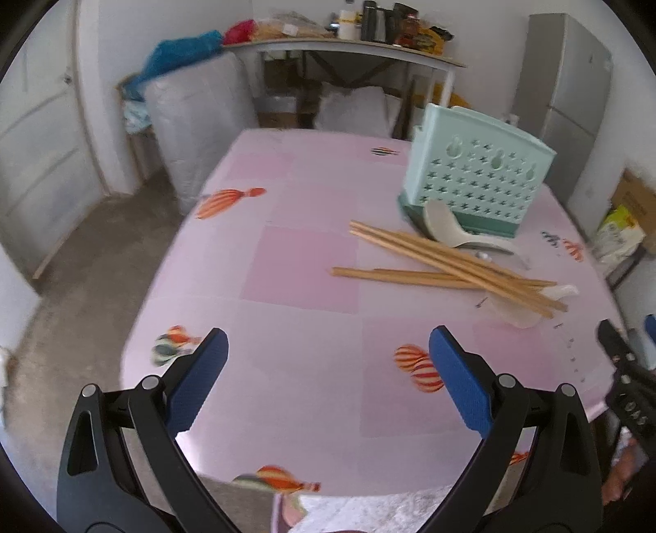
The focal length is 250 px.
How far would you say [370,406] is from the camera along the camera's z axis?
148 millimetres

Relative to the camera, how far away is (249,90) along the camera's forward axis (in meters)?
0.847

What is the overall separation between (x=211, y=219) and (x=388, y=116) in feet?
5.000

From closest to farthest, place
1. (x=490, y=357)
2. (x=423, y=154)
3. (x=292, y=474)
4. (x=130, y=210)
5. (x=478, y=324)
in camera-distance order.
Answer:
(x=292, y=474) < (x=490, y=357) < (x=478, y=324) < (x=423, y=154) < (x=130, y=210)

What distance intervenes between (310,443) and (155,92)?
3.641ft

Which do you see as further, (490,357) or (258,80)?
(258,80)

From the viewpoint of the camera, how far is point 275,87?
1.503 meters

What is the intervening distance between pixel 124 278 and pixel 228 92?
33.25 inches

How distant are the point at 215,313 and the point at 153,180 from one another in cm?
154.7

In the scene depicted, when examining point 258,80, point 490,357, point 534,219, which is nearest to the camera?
point 490,357

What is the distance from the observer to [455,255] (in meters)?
0.227

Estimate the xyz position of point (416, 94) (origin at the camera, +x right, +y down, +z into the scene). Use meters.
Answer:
(0.706, -1.353, 1.631)

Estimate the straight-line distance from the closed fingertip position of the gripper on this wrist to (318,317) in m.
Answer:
0.065

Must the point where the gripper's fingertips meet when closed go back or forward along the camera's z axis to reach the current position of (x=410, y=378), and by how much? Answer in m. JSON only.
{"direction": "forward", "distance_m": 0.032}

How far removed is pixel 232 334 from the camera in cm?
17.6

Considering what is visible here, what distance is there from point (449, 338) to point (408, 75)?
186.1 centimetres

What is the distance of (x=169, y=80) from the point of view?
61.1 cm

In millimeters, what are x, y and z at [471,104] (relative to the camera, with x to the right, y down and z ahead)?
(1267, -1396, 1663)

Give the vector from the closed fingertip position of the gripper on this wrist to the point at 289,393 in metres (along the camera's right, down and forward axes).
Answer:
(-0.026, 0.054, 0.020)

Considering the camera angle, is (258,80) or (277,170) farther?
(258,80)

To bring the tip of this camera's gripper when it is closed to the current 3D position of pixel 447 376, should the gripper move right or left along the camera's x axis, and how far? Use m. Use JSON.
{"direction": "right", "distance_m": 0.048}

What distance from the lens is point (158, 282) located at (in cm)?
21.2

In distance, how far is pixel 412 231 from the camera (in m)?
0.279

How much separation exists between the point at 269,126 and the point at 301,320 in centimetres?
133.0

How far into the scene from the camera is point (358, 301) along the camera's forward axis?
0.209 metres

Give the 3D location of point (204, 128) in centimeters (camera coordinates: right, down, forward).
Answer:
(-47.9, -50.8, 78.2)
